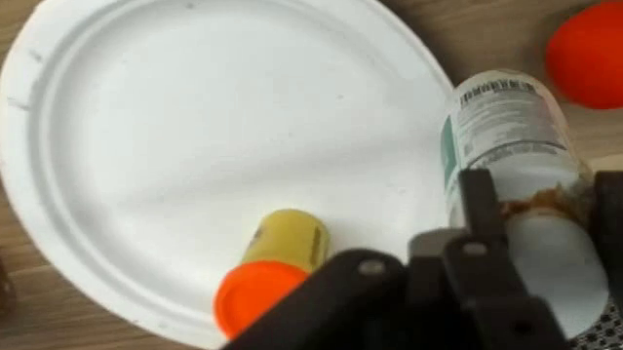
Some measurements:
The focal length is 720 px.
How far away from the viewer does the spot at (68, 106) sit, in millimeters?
about 343 millimeters

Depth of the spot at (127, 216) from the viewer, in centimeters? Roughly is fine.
about 38 centimeters

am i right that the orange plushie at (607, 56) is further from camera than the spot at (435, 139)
no

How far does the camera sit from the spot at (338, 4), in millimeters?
about 283 millimeters

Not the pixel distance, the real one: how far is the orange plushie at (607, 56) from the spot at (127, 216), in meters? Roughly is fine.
about 0.25 meters

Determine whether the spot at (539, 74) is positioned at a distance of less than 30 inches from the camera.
yes

